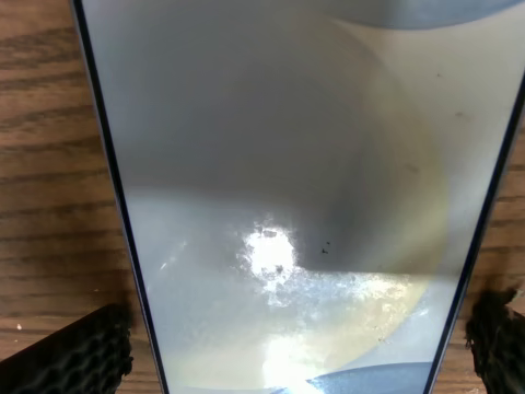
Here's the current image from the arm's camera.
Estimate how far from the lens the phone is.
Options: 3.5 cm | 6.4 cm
6.4 cm
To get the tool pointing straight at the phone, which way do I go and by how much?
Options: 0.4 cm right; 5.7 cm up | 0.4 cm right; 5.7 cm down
0.4 cm right; 5.7 cm up
